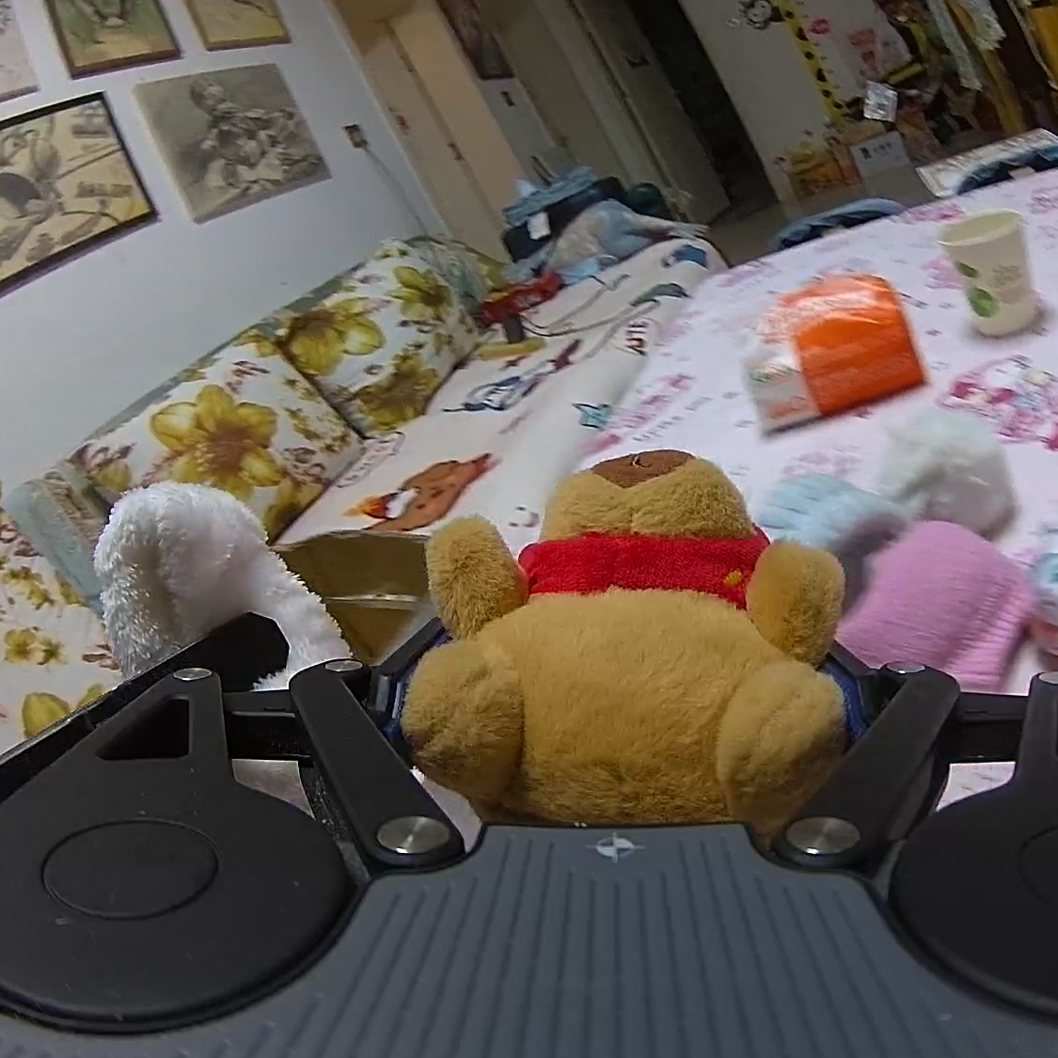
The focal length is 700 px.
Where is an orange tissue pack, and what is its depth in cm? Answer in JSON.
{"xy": [830, 349], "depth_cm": 42.6}
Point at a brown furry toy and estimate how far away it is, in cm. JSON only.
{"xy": [626, 675], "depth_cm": 9.8}
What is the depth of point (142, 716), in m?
0.071
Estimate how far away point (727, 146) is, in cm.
441.3
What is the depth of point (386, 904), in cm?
4.8
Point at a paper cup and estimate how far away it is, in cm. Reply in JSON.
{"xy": [987, 243], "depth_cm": 39.4}
